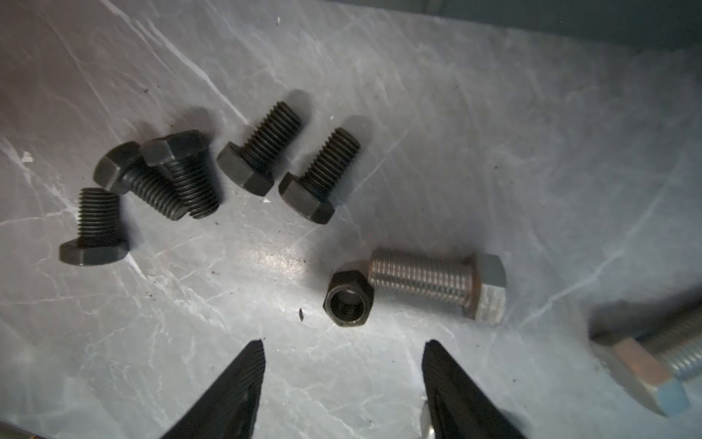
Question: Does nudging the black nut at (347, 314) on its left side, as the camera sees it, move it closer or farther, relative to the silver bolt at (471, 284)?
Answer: closer

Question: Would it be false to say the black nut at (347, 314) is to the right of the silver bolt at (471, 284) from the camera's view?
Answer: yes

